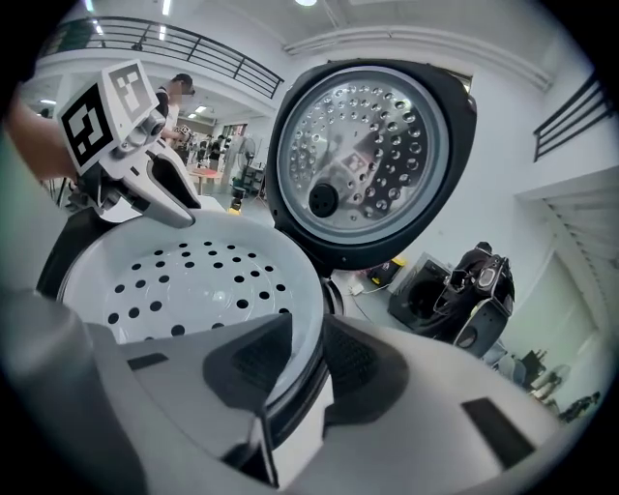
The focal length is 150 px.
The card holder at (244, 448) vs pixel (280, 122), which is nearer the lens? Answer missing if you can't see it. missing
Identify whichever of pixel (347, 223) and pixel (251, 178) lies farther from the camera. pixel (251, 178)
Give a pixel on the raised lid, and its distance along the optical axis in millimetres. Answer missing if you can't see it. (368, 155), 142 mm
